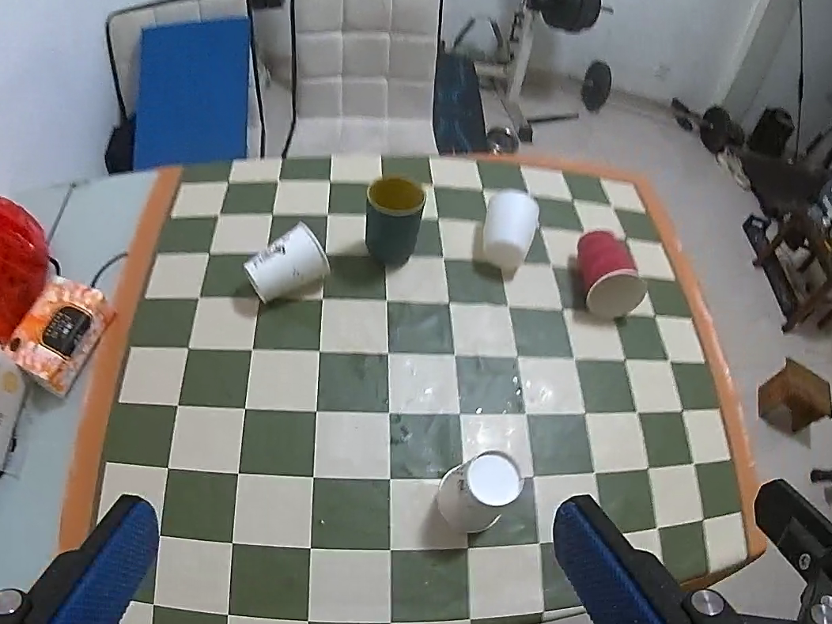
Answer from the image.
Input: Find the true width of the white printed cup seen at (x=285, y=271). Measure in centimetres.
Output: ~9.9 cm
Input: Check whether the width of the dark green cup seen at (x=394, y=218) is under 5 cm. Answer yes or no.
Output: no
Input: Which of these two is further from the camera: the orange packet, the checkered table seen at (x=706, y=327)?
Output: the checkered table
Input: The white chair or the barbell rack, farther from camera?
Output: the barbell rack
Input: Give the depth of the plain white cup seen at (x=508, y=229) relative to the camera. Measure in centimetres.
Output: ~61.3 cm
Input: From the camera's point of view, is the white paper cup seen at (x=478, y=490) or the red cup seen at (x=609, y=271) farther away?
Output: the red cup
